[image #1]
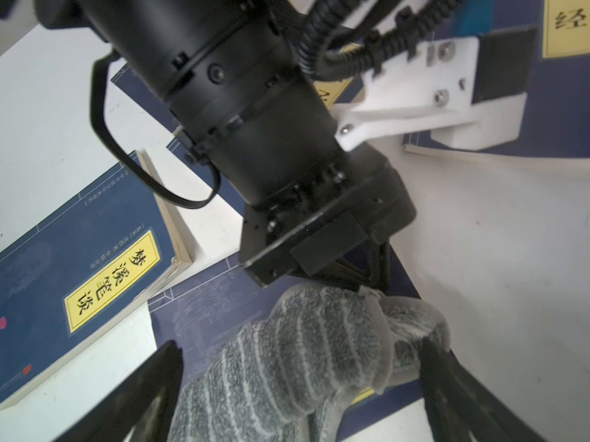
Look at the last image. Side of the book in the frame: left.
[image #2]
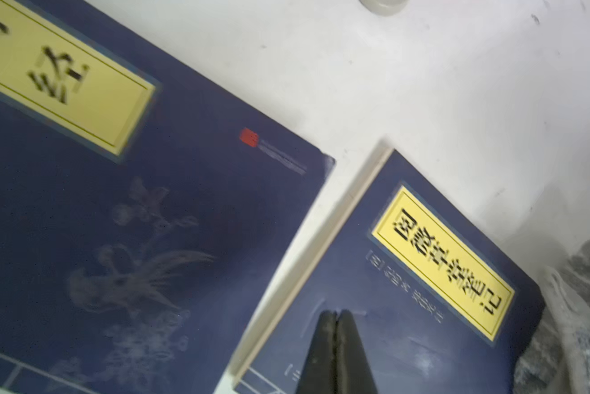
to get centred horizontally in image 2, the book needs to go left.
